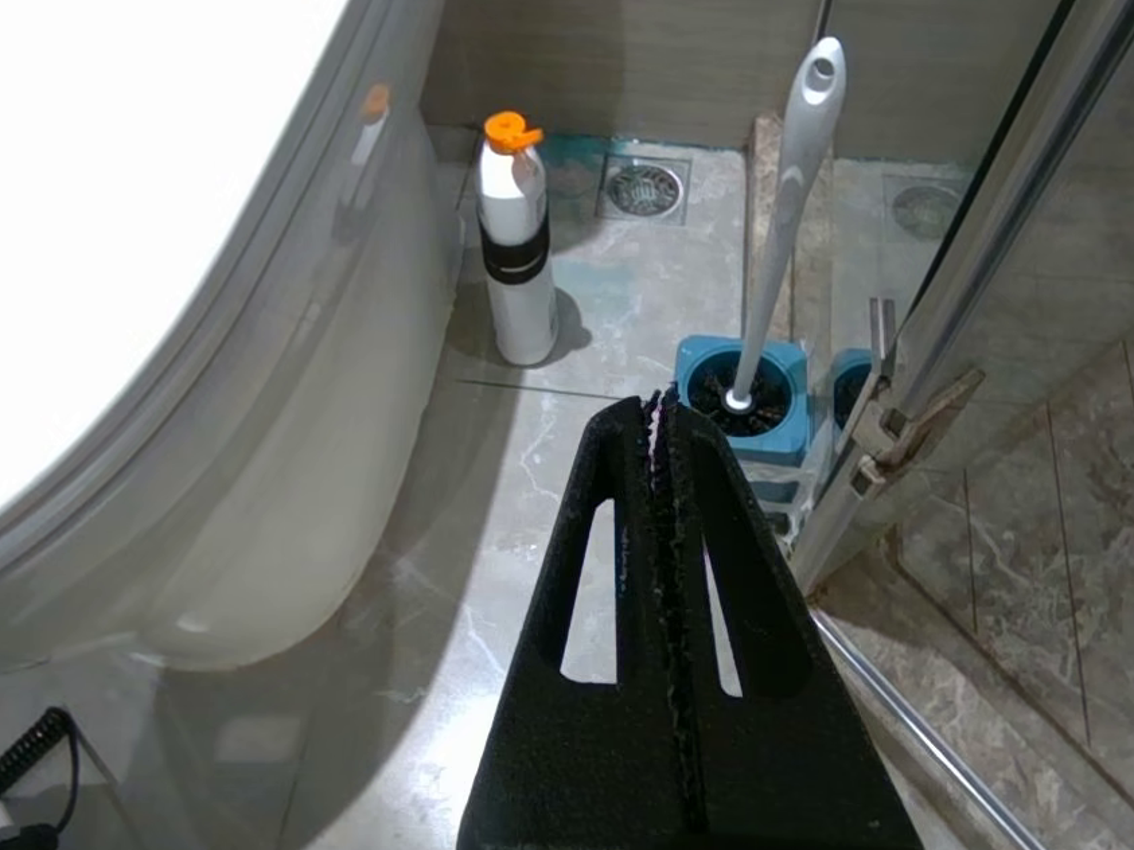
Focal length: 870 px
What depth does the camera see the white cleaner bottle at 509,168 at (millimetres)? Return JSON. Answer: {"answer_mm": 635}
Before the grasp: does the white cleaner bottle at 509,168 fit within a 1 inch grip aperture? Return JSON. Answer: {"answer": false}
